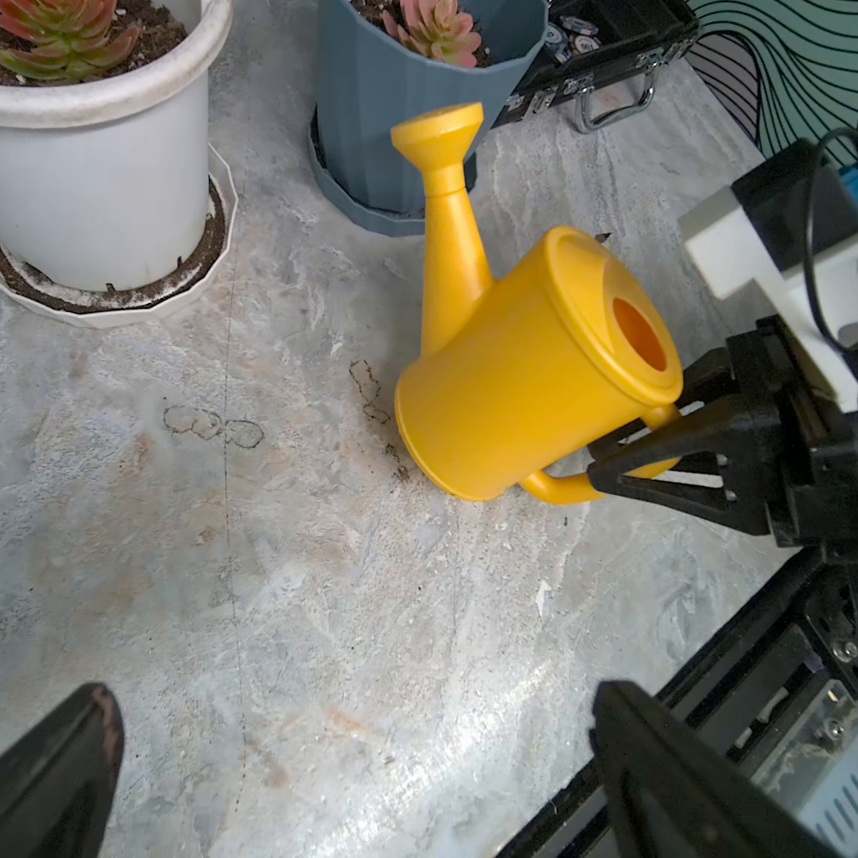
[INFO] the succulent at x=56, y=14 lateral side relative to the gripper: left
[INFO] the yellow watering can position wrt fingertips (centimeters; use signs: + is right and down and forward): (8.2, -1.9, 13.7)
[INFO] the succulent at x=56, y=14 offset from the gripper tips along pointing direction (centimeters): 22.2
